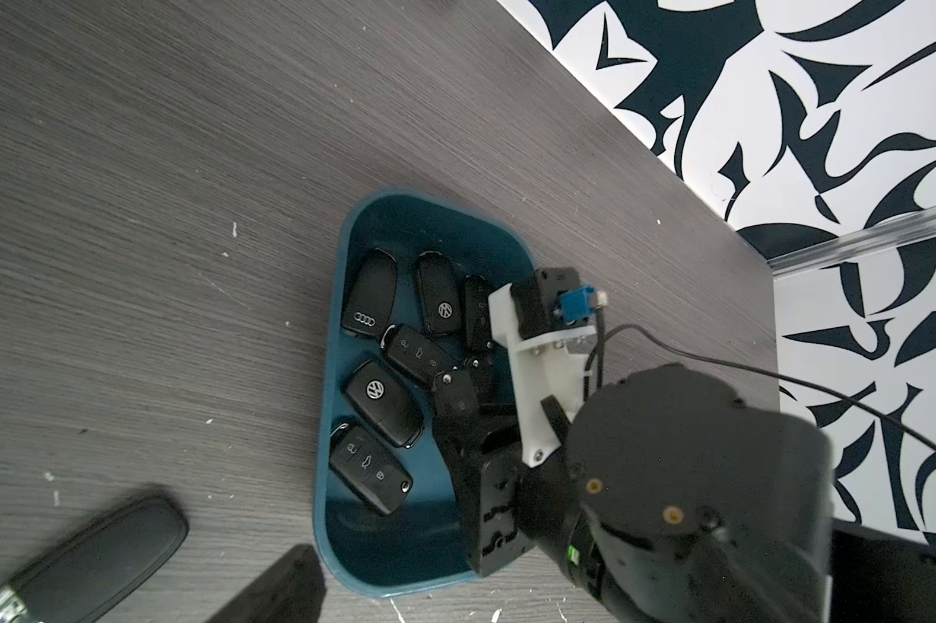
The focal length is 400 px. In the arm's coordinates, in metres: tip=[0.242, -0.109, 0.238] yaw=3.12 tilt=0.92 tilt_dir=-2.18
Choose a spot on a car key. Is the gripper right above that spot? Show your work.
Car key: pixel (376, 391)
Going straight down, the gripper lands at: (305, 496)
Offset right in the picture: about 0.035 m
Offset up in the picture: about 0.068 m
Picture right, in the arm's axes = (cos(yaw), sin(yaw)) = (cos(3.12), sin(3.12)) = (-1.000, 0.022)
Picture up, in the arm's axes = (-sin(yaw), cos(yaw)) = (-0.022, -1.000)
Move = offset right * picture right + offset up * picture up = 0.035 * (-1.000, 0.022) + 0.068 * (-0.022, -1.000) = (-0.036, -0.067) m
New position = tip + move = (0.242, -0.109) + (-0.036, -0.067) = (0.206, -0.176) m
Distance to move = sqrt((-0.036)^2 + (-0.067)^2) = 0.076 m
Lined up (within 0.02 m)? 0.076 >= 0.02, so no
